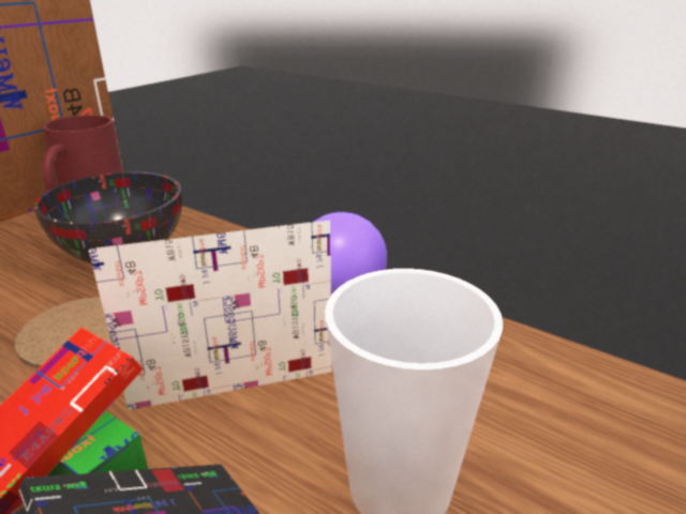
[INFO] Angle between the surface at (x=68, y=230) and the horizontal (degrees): 86
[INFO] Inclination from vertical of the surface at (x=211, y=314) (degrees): 0
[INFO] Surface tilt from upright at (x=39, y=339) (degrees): 90
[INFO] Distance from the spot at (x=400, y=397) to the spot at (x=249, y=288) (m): 0.142
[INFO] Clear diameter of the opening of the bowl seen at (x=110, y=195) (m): 0.118
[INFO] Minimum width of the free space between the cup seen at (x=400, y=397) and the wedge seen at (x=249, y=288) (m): 0.063
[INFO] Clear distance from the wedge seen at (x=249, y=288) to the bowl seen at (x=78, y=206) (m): 0.114
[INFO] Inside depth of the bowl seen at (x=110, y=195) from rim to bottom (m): 0.054
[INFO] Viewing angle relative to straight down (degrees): 62
